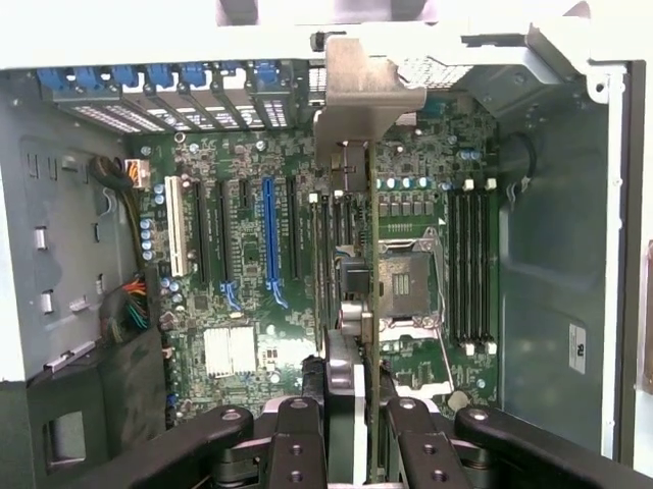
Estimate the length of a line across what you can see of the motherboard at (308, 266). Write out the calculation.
Physical size ~ 30.4 cm
Edges: (160, 280), (497, 249)
Size in the image = sqrt((497 - 160)**2 + (280 - 249)**2) = 338 px
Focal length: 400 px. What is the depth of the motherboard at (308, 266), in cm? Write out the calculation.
Distance = focal length * physical size / size in the image = 400 * 30.4 / 338 = 36.0 cm
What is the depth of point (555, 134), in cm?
27.1
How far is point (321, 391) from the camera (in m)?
0.123
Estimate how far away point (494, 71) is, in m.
0.258
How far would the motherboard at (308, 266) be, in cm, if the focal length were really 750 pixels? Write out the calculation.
Distance = focal length * physical size / size in the image = 750 * 30.4 / 338 = 67.5 cm
